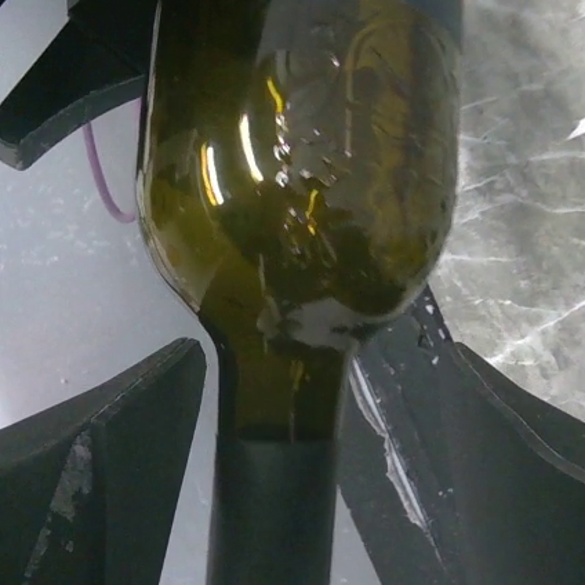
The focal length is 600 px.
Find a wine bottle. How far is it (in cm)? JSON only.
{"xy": [302, 129], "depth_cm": 11.0}
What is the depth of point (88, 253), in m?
0.49
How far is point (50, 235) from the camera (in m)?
0.51
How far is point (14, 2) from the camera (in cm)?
47.5
